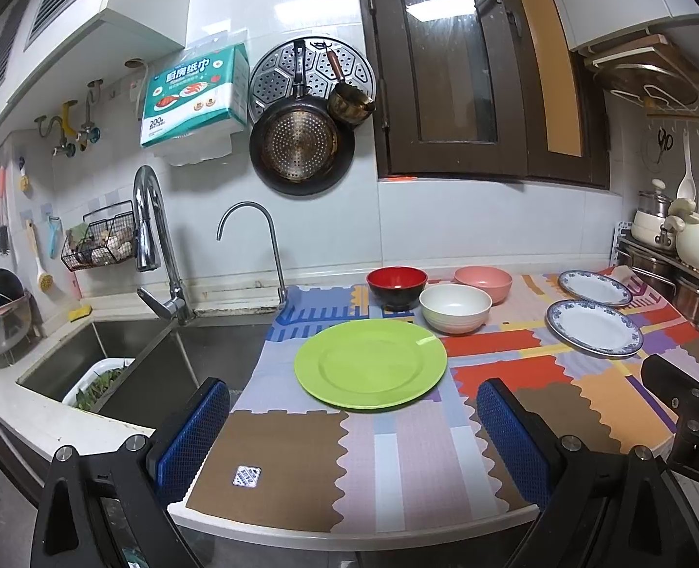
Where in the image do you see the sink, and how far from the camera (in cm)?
(128, 353), 72.6 cm

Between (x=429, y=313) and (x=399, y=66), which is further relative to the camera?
(x=399, y=66)

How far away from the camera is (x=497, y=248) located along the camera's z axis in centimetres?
66.6

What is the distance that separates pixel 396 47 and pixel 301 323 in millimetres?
674

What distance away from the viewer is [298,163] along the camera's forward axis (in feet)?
1.87

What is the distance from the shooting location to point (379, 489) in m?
0.23

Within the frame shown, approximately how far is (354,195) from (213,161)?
0.34 metres

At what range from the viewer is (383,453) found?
27.3 centimetres

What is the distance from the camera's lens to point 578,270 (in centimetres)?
65.2

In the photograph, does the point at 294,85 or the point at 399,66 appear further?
the point at 399,66

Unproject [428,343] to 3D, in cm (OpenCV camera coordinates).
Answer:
(11.9, 8.8, 43.1)

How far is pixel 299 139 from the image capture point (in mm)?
550

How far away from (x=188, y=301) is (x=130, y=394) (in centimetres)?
32.8

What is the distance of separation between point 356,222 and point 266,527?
0.59 meters

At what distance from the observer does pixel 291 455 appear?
278 mm

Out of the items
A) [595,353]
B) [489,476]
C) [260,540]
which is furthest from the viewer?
[595,353]

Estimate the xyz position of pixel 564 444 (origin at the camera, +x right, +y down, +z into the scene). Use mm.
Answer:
(60, 44, 59)

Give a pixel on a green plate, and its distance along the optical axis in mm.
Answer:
(370, 364), 417 mm

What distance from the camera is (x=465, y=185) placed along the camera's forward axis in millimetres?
617
